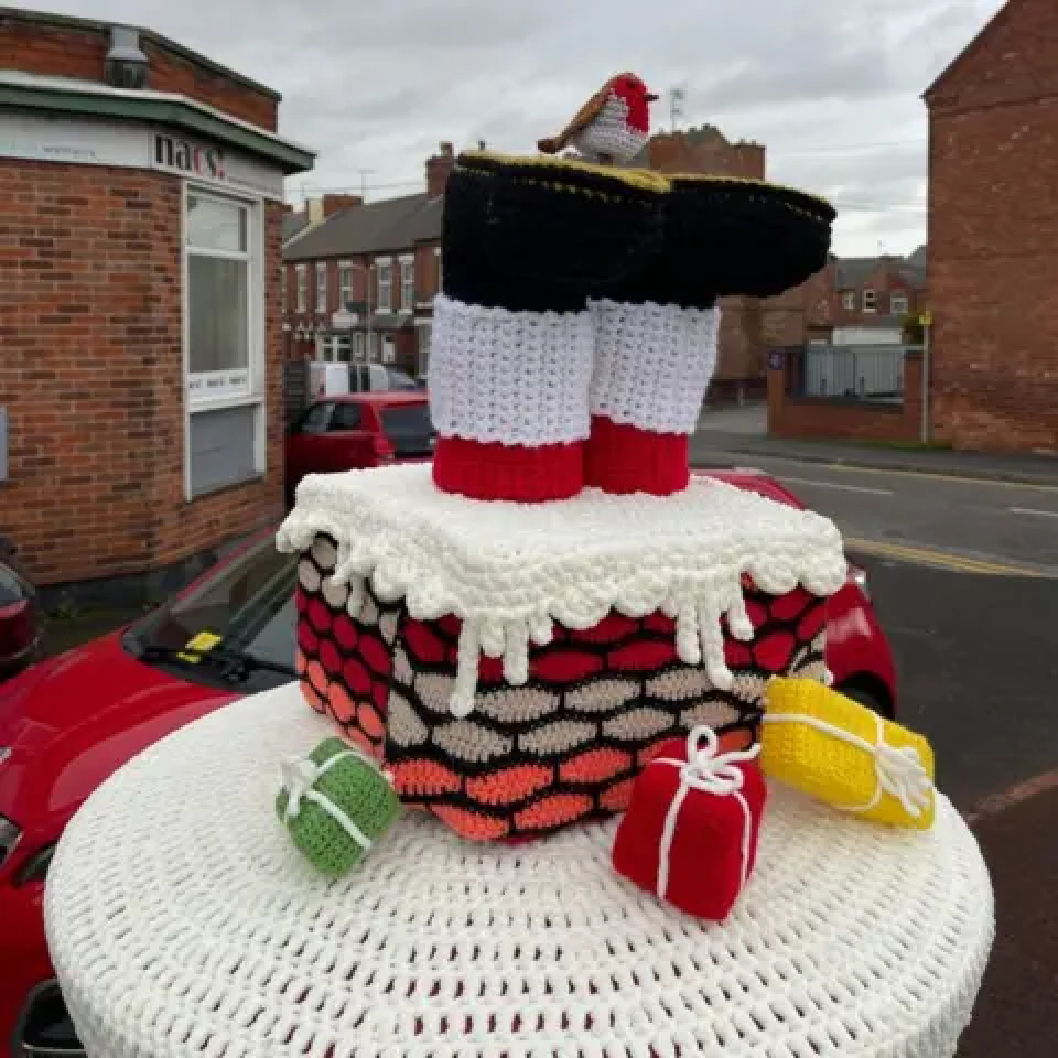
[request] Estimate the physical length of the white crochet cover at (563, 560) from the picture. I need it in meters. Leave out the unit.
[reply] 0.268
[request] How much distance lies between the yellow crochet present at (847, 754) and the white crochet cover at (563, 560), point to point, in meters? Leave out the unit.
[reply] 0.176
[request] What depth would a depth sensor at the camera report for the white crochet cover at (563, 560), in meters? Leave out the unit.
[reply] 0.836
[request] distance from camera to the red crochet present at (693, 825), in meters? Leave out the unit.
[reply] 0.804
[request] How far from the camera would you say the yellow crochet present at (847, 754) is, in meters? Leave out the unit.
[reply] 0.889
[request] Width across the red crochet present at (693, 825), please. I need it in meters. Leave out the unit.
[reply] 0.078
